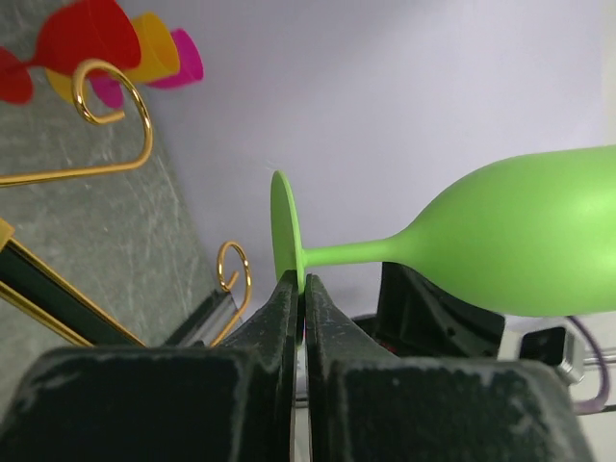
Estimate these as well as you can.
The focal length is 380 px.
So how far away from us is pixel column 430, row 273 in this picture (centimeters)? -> Roughly 17.0 centimeters.
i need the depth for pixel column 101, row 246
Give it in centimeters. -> I'd estimate 54.9 centimeters.
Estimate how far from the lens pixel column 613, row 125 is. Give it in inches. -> Its depth is about 29.0 inches.
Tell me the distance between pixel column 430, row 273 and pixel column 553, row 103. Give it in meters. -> 0.751 meters
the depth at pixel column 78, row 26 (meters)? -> Looks like 0.397 meters.
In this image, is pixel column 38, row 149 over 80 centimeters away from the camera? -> nope
